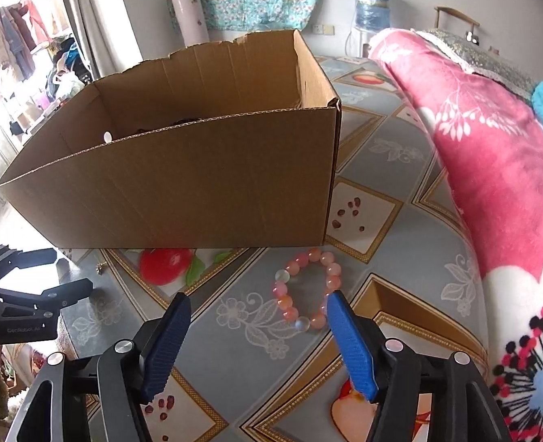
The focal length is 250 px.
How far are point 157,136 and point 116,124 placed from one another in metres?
0.31

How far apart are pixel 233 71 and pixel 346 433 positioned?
1.190 ft

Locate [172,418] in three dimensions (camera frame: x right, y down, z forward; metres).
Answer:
(-0.063, 0.126, 0.113)

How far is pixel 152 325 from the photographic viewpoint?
0.08 meters

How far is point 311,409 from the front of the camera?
0.375 feet

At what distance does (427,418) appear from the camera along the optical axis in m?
0.09

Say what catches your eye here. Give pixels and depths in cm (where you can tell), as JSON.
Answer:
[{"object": "patterned fruit-print tablecloth", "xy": [254, 374], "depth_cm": 13.2}, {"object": "pink-and-orange beaded bracelet", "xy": [308, 291]}]

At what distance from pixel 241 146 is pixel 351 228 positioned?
115mm

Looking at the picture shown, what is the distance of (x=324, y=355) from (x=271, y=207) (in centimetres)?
9.7

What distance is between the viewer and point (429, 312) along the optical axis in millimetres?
132

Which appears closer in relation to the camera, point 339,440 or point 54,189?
point 339,440

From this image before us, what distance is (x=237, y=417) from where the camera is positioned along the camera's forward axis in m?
0.11

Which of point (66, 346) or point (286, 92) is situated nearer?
point (66, 346)

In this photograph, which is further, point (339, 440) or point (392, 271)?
point (392, 271)

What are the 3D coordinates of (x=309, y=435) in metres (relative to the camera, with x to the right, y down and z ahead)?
(0.024, 0.123, 0.104)

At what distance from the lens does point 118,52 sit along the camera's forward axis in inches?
47.68

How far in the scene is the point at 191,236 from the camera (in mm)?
178

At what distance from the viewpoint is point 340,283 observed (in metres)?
0.16
